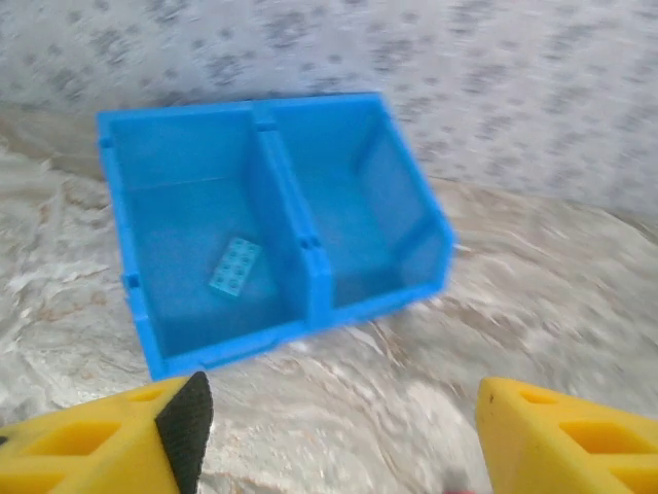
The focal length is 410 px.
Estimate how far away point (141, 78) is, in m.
0.455
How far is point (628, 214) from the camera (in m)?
0.691
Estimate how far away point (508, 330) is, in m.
0.513
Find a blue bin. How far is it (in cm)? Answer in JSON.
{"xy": [312, 182], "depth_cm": 52.9}
